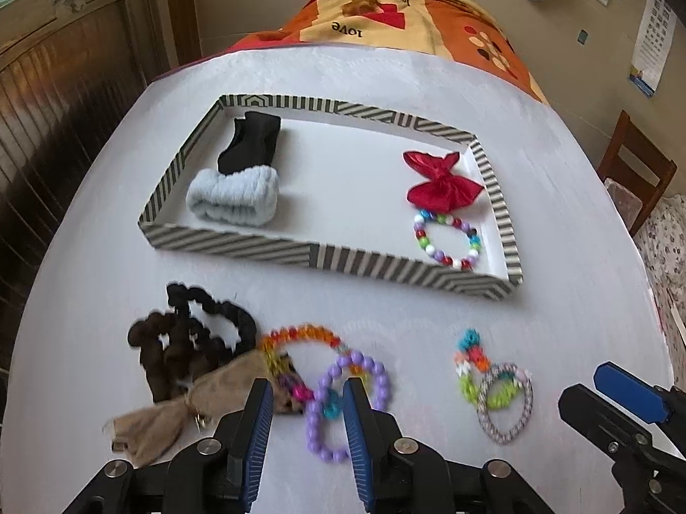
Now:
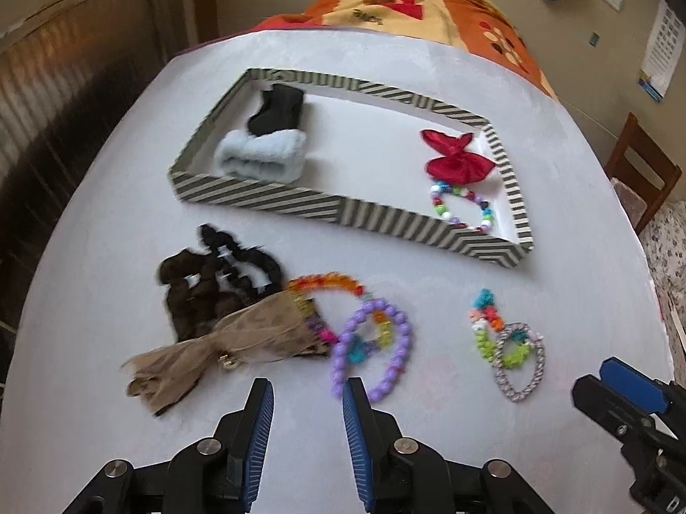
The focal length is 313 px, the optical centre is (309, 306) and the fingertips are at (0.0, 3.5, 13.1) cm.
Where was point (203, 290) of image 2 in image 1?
[175, 353]
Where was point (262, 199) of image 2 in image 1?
[233, 247]
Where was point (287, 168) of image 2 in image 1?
[258, 210]
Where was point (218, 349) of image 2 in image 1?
[193, 411]
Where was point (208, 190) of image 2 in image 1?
[179, 239]
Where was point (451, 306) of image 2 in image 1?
[433, 349]
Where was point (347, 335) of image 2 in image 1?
[321, 392]
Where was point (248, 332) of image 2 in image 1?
[220, 395]
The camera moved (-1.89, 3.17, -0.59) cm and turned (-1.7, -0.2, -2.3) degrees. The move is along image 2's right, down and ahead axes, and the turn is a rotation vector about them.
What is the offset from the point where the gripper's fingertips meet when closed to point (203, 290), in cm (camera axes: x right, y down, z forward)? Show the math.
In image 1: (175, 353)
Lens distortion: too large to triangulate
Estimated depth ≈ 19.9 cm
Right of the camera ≈ -7.0 cm
Down from the camera ≈ -1.1 cm
Offset = (right, down, depth) − fingertips = (-7.0, -1.1, 19.9) − (0.0, 3.5, 13.1) = (-7.0, -4.6, 6.8) cm
Would closing now pinch that exact spot? no
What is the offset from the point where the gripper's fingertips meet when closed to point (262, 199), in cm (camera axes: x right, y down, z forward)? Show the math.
In image 1: (233, 247)
Lens distortion: too large to triangulate
Estimated depth ≈ 24.6 cm
Right of the camera ≈ -3.9 cm
Down from the camera ≈ -8.9 cm
Offset = (right, down, depth) − fingertips = (-3.9, -8.9, 24.6) − (0.0, 3.5, 13.1) = (-3.9, -12.4, 11.5) cm
Would closing now pinch that exact spot? no
